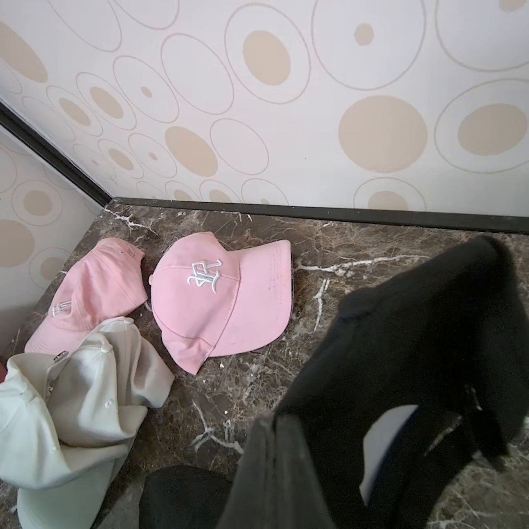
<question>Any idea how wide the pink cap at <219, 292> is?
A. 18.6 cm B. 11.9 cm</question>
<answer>A</answer>
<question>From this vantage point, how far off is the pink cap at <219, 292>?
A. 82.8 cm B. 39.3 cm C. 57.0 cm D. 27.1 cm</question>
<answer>B</answer>
